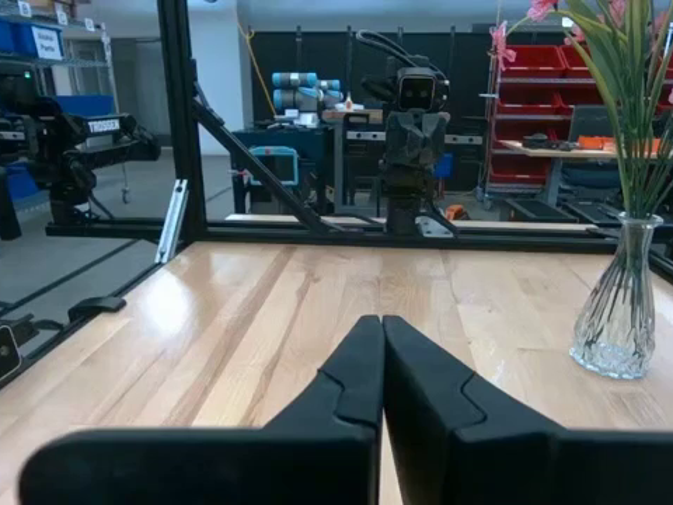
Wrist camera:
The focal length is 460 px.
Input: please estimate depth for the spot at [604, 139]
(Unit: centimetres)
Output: The camera is 298.9 centimetres from the spot at [604, 139].
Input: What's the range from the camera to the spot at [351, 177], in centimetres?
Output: Its depth is about 304.0 centimetres.
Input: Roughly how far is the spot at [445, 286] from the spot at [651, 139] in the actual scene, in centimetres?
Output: Estimated: 29.9 centimetres.
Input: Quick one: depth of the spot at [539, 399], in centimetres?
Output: The spot at [539, 399] sits about 37.9 centimetres away.
